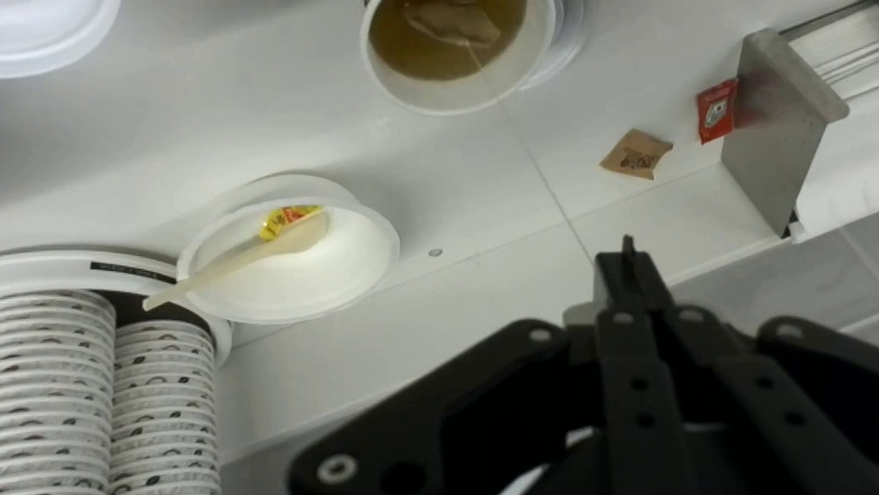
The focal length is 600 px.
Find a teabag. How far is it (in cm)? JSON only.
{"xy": [450, 20], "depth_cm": 32.3}
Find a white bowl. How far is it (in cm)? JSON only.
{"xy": [290, 287], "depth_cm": 49.9}
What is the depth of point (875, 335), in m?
0.556
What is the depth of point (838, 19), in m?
0.511
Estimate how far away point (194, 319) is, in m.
0.505
